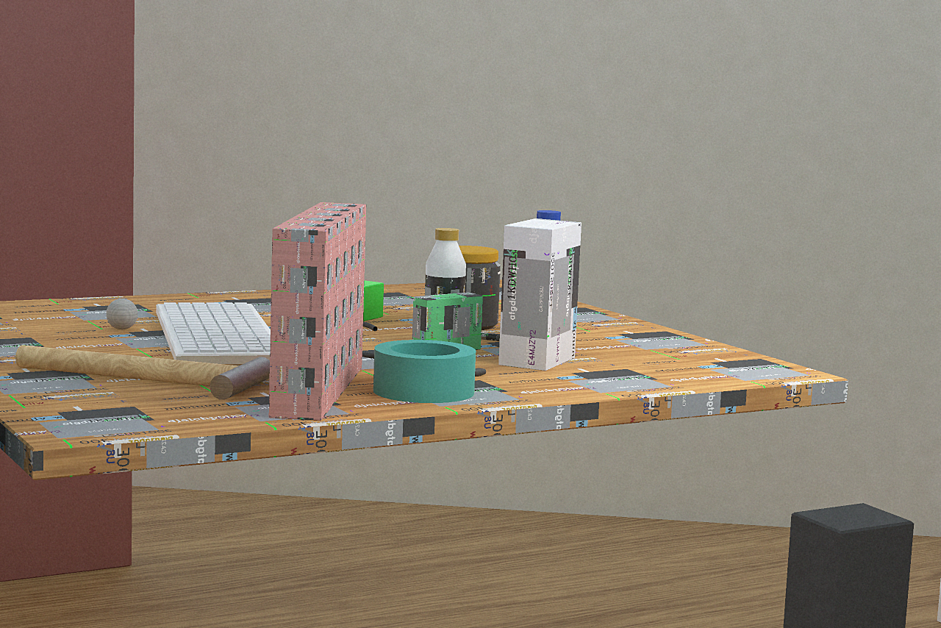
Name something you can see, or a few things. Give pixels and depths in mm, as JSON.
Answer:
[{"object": "ball", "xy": [121, 314], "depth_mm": 2126}, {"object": "keyboard", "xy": [215, 332], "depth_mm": 2062}]

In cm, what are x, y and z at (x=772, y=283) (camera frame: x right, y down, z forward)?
(79.5, -8.0, 442.2)

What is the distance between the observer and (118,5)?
3755 mm

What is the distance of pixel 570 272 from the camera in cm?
202.9

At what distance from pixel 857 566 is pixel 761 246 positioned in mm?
1542

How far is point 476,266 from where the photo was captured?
2.221 m

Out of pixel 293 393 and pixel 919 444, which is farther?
pixel 919 444

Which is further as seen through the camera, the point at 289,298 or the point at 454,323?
the point at 454,323

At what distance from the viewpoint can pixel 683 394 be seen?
1.893 m

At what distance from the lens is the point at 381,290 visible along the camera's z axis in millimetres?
2304

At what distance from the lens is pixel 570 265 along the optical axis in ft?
6.642

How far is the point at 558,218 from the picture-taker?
2.093m

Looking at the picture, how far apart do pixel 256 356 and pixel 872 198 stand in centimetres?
275.8

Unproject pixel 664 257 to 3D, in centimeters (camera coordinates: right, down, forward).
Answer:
(51.4, -14.9, 443.8)

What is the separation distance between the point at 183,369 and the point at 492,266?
547mm

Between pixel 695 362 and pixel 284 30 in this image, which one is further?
pixel 284 30

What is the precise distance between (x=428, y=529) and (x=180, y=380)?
2606 millimetres

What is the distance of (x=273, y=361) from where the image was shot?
1.684 meters
